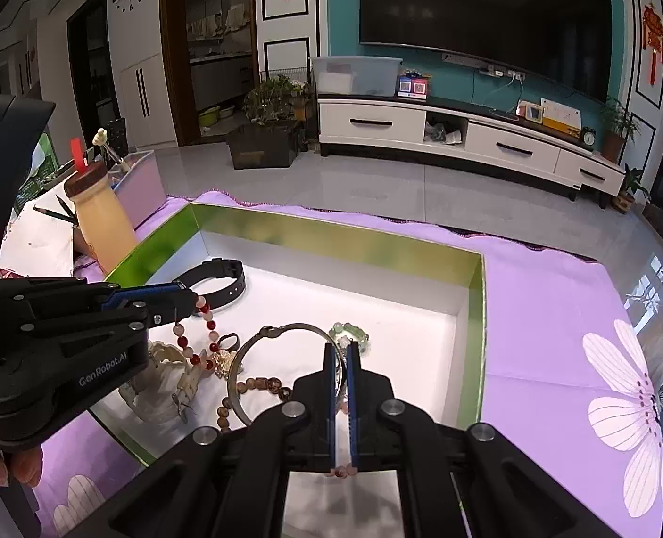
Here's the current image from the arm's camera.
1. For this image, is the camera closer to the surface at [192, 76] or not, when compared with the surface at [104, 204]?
no
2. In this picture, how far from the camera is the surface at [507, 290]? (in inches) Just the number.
10.4
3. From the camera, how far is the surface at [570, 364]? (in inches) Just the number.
7.4
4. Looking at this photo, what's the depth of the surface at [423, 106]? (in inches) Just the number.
52.5
